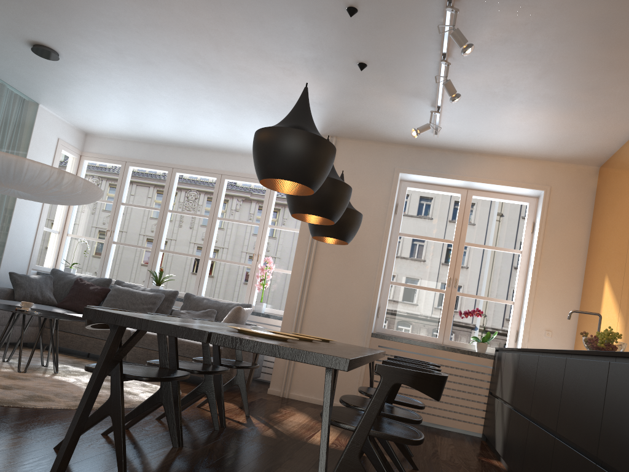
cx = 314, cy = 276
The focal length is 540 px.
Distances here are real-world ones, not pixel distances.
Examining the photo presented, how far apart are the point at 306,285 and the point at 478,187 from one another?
2051 mm

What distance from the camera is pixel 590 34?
3.26 m

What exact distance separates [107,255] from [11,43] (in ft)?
9.51

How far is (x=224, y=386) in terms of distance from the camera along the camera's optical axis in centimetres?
418

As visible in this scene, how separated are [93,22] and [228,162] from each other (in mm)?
2890

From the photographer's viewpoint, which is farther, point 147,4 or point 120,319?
point 147,4

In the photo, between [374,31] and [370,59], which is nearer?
[374,31]

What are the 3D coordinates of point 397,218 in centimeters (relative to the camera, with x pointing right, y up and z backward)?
(89, 63, -582)

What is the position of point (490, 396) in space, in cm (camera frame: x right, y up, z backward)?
(164, -111, -505)

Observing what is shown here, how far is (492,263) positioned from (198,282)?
48.5 meters

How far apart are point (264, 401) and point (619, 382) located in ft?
11.6

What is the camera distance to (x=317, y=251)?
570cm

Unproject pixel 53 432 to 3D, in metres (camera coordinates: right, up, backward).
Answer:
(-1.32, -0.79, -2.75)

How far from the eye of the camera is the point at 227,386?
4175 millimetres

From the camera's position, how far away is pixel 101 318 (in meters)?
2.15

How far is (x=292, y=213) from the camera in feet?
10.8

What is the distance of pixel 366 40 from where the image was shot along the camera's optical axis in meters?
3.79

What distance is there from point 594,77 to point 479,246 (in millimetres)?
2201

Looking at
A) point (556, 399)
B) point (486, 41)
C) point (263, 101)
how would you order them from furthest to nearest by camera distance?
point (263, 101) → point (486, 41) → point (556, 399)

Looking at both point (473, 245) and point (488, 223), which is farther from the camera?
point (488, 223)

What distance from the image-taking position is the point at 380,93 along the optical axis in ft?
15.0

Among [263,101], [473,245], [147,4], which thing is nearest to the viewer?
[147,4]

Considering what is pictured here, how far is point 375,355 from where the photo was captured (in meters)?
3.27
